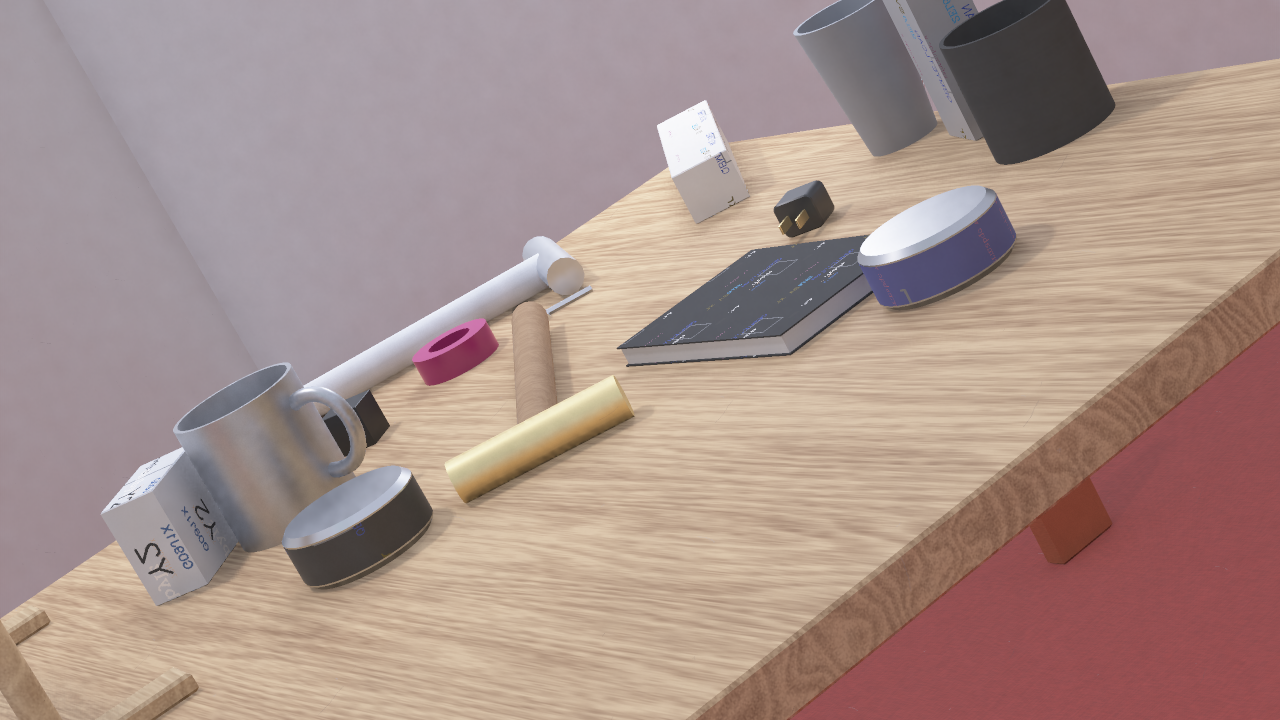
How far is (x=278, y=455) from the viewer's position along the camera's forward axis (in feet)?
5.730

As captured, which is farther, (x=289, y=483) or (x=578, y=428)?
(x=289, y=483)

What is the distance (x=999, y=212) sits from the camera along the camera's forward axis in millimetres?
1553

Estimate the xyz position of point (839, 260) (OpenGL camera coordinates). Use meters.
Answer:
(0.117, 0.058, -1.666)

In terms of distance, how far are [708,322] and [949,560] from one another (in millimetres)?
455

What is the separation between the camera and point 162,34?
5.628m

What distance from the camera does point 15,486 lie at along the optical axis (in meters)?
5.130

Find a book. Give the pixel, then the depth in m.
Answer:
(757, 306), 1.663 m

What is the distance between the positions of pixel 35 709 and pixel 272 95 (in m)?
4.160

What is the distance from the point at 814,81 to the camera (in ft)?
17.189

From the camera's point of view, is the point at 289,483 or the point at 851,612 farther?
the point at 289,483

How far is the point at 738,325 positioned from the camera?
1646mm

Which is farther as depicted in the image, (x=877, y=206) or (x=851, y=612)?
(x=877, y=206)

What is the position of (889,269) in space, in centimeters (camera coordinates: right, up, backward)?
(13.6, 4.9, -154.5)

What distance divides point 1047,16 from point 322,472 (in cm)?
52.4

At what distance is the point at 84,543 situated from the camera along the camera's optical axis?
5.242 meters

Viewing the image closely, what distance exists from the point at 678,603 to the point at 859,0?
71.0 cm

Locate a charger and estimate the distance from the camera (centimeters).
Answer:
(803,209), 181.1 centimeters

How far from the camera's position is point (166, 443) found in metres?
5.550
